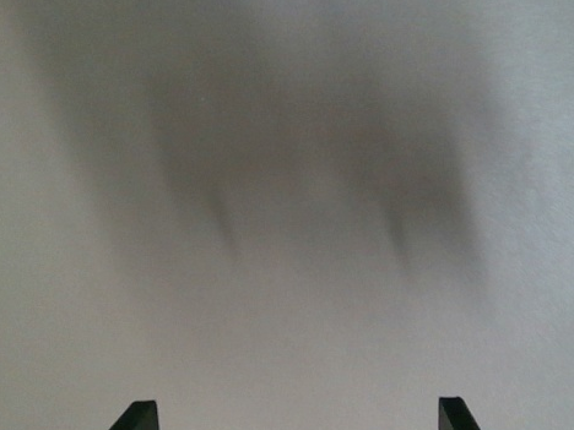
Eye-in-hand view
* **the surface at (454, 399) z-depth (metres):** 0.138
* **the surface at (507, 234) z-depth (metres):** 0.226
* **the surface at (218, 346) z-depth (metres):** 0.296
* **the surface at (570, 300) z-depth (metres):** 0.222
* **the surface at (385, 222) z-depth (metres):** 0.246
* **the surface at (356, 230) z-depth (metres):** 0.252
